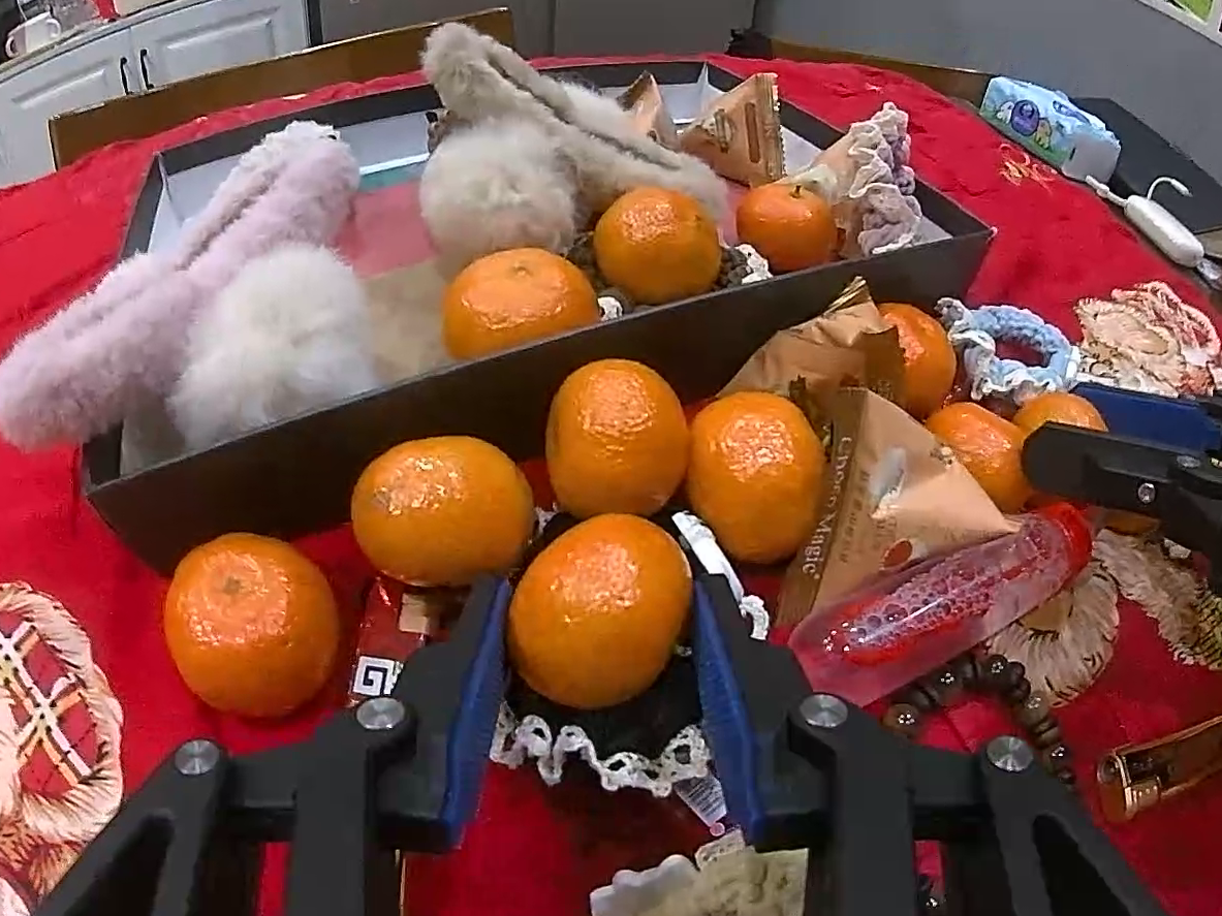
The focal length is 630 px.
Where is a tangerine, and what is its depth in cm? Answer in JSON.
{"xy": [599, 610], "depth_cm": 10.0}
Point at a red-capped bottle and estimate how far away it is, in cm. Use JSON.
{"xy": [940, 603], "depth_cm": 12.3}
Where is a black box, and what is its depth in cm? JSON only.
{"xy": [413, 422], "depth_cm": 13.6}
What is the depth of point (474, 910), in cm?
9.3
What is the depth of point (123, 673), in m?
0.112
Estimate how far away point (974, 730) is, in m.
0.120
